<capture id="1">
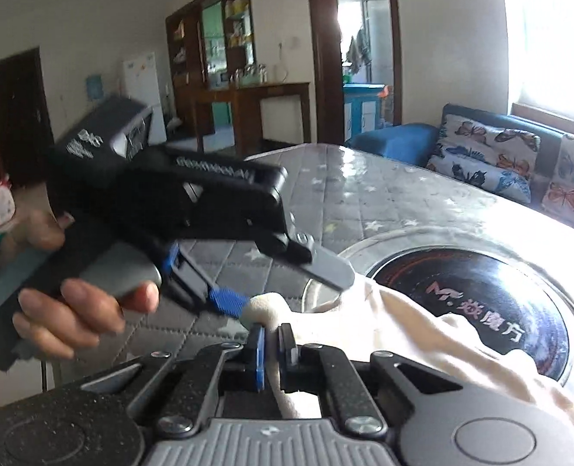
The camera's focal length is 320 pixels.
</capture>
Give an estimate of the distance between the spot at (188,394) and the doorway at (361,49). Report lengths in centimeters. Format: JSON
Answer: {"value_cm": 447.0}
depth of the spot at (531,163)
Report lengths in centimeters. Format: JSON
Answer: {"value_cm": 131.7}
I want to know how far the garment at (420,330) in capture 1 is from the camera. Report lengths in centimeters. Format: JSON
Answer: {"value_cm": 22.2}
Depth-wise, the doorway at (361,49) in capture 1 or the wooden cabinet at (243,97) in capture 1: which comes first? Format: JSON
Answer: {"value": "wooden cabinet"}
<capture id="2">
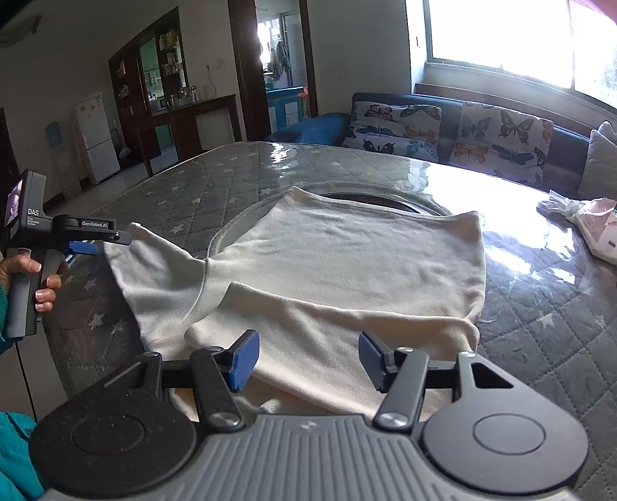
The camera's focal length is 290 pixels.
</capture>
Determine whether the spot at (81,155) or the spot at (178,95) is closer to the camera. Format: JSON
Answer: {"value": "spot at (178,95)"}
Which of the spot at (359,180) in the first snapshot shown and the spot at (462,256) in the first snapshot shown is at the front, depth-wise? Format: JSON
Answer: {"value": "spot at (462,256) in the first snapshot shown"}
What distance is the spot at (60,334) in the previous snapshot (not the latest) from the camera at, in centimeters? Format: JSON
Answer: {"value_cm": 12.0}
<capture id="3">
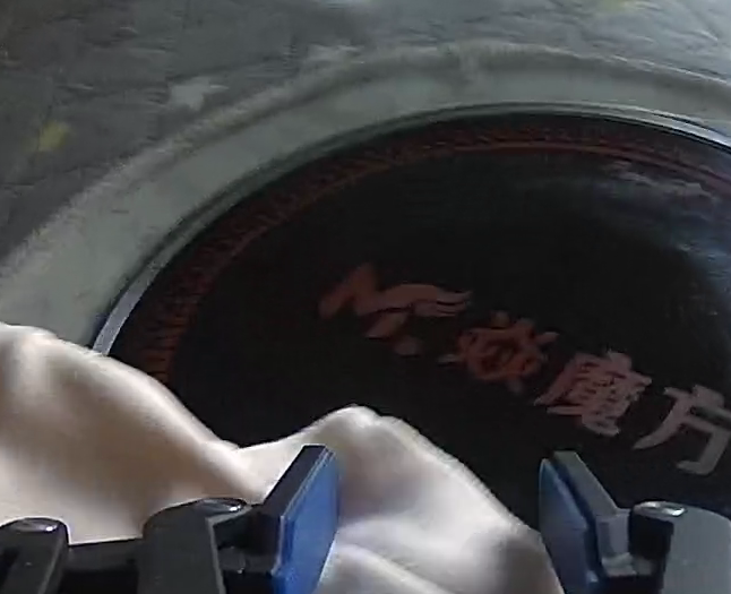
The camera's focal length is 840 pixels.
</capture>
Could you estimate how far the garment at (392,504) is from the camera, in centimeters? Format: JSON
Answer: {"value_cm": 15.3}
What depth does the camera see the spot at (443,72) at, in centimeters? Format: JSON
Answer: {"value_cm": 31.1}
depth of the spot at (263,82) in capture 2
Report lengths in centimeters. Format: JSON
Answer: {"value_cm": 248.9}
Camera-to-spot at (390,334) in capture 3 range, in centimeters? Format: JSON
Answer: {"value_cm": 21.9}
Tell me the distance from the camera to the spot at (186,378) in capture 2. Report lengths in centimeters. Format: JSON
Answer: {"value_cm": 8.4}
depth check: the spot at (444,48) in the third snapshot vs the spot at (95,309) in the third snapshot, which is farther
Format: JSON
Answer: {"value": "spot at (444,48) in the third snapshot"}
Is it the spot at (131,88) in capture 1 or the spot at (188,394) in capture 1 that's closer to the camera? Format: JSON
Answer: {"value": "spot at (188,394) in capture 1"}
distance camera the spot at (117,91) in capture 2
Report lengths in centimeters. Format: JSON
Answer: {"value_cm": 332.5}
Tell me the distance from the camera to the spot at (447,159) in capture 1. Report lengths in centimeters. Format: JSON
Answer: {"value_cm": 155.0}
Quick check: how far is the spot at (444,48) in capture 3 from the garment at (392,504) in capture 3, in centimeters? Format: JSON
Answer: {"value_cm": 22.1}
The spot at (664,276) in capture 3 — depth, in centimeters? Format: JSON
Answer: {"value_cm": 21.8}
